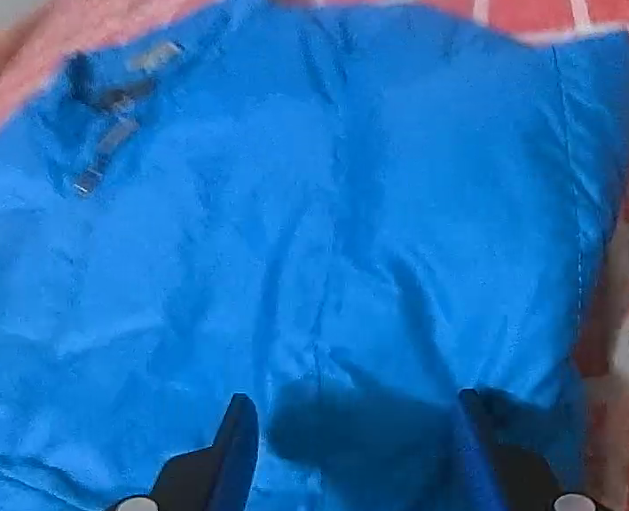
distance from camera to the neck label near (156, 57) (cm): 32
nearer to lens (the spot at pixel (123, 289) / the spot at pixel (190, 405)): spot at pixel (190, 405)
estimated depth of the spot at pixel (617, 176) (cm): 12
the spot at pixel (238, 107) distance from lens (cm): 24
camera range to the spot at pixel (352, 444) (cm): 13
